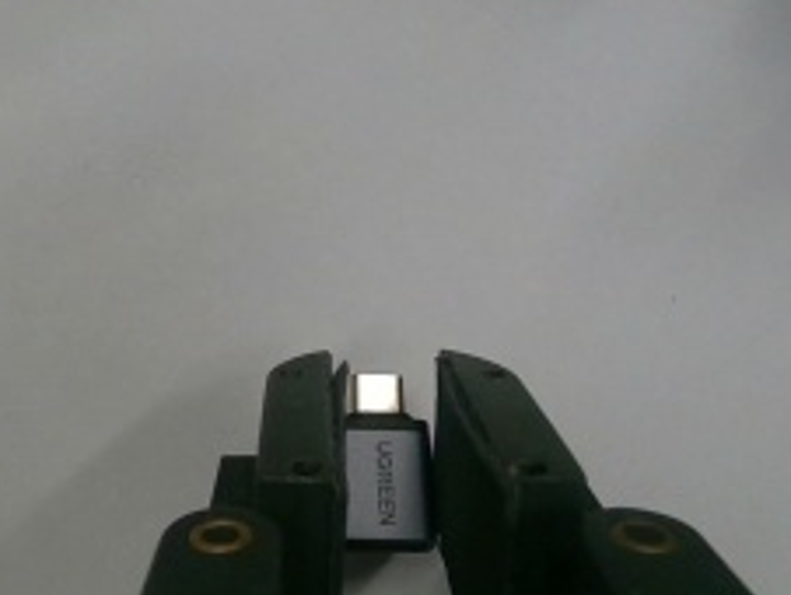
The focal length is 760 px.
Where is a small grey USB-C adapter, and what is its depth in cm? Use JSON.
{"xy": [390, 509], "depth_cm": 9.0}
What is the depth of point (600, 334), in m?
0.14
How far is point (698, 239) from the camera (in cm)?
15.0
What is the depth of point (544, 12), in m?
0.18
